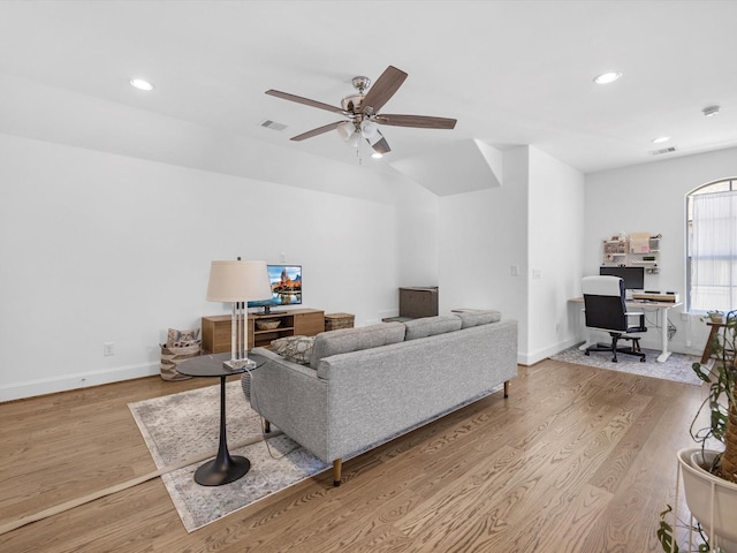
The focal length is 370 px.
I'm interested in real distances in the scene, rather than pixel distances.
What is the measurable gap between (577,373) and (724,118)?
2.99 meters

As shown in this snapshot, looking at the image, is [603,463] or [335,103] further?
[335,103]

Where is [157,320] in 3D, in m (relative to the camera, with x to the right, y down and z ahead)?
(-2.44, 0.51, 4.27)

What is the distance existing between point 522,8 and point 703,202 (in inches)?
181

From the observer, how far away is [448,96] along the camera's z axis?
3.14m

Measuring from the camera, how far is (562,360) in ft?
15.8

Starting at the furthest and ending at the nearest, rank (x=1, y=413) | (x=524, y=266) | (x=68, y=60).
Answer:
(x=524, y=266) > (x=1, y=413) > (x=68, y=60)

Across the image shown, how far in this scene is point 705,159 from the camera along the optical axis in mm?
4871

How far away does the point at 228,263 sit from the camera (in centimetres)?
214

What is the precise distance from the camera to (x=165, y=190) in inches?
169

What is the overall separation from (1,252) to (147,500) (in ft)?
9.65

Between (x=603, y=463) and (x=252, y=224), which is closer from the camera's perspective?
(x=603, y=463)

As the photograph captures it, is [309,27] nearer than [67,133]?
Yes

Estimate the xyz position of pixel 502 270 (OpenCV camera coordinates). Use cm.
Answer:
(174, -8, 480)

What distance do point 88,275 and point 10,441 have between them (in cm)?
171

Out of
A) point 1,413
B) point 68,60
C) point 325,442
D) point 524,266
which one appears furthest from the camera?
point 524,266

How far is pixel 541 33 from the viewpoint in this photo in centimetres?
231

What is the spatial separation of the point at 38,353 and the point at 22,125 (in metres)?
2.11

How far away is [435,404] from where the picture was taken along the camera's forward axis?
266cm

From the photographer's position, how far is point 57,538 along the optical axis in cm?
170

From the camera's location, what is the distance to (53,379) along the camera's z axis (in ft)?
11.8

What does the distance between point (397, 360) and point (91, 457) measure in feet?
6.93

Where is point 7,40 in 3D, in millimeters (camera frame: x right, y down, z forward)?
(-2340, -1527, 2393)
